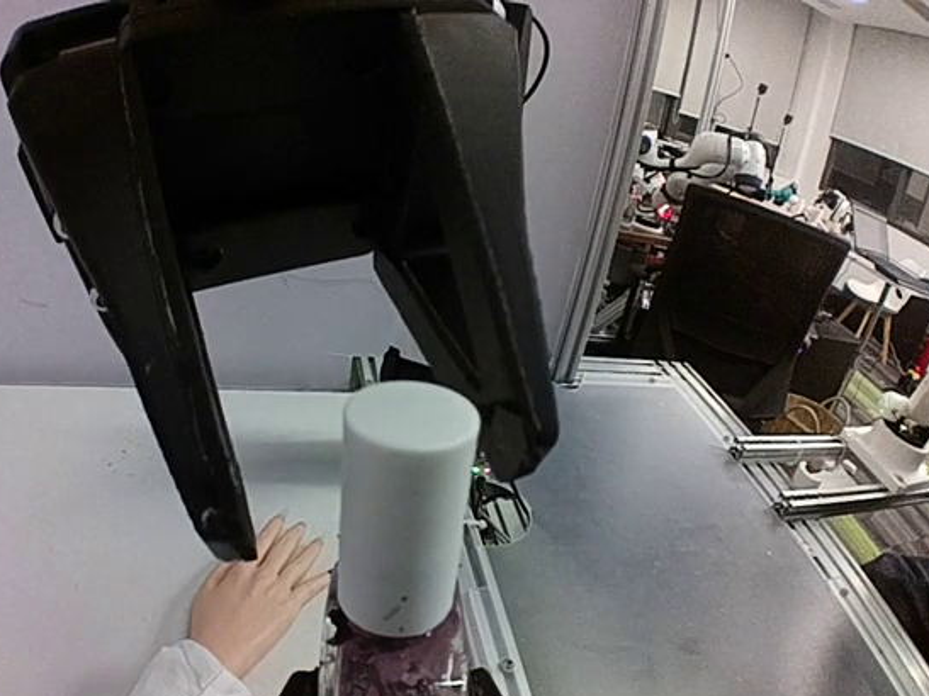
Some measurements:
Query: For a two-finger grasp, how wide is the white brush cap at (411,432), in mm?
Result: 14
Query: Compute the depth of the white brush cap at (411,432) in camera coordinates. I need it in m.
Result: 0.061
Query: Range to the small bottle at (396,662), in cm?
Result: 6.9
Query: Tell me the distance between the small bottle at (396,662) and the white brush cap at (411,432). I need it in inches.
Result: 1.2
